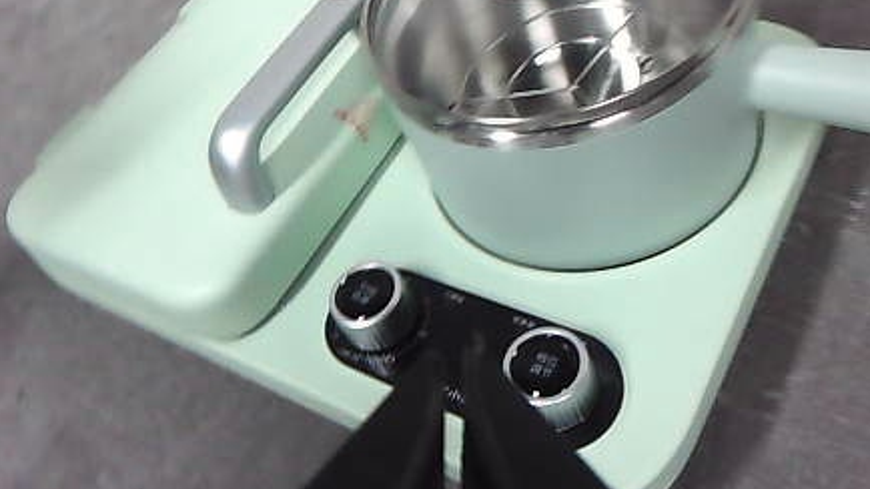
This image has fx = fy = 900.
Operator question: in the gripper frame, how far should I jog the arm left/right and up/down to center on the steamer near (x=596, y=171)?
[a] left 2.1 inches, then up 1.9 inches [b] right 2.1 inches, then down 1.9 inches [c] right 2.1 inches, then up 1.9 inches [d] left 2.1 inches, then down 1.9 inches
b
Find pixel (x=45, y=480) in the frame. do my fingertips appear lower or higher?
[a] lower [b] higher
b
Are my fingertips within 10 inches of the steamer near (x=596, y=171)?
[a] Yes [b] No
a
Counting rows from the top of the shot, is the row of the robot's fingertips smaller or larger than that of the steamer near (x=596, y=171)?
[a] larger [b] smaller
a
